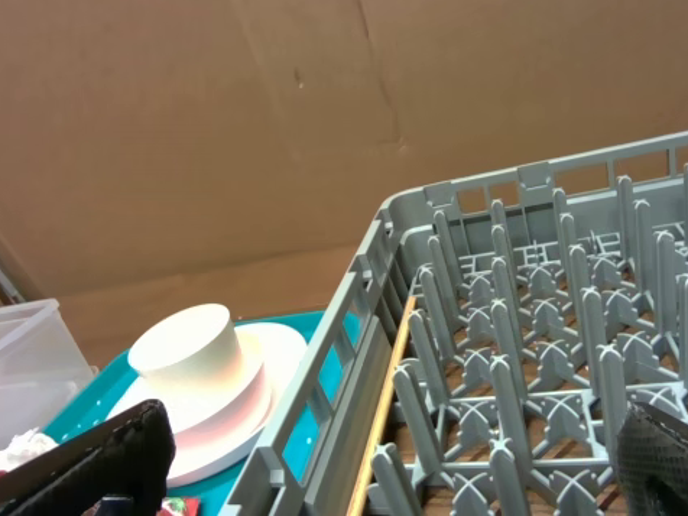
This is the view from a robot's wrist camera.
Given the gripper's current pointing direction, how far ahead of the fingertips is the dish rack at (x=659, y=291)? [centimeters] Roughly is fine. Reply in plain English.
21 cm forward.
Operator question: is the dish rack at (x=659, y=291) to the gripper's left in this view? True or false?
false
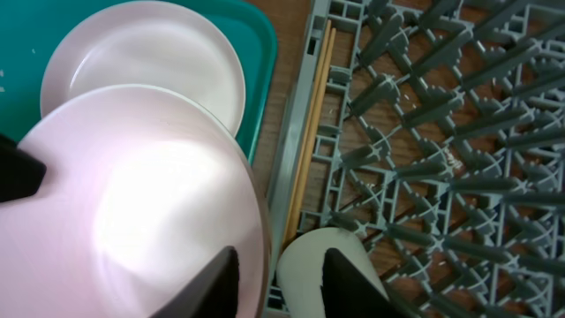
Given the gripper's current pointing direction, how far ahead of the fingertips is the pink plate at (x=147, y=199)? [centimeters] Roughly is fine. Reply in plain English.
5 cm forward.
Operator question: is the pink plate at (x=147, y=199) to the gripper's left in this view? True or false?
true
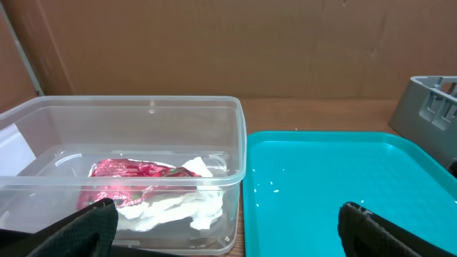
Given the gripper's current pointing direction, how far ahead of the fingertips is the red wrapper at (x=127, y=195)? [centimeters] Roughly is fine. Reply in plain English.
12 cm forward.
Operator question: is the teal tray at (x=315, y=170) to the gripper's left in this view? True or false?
false
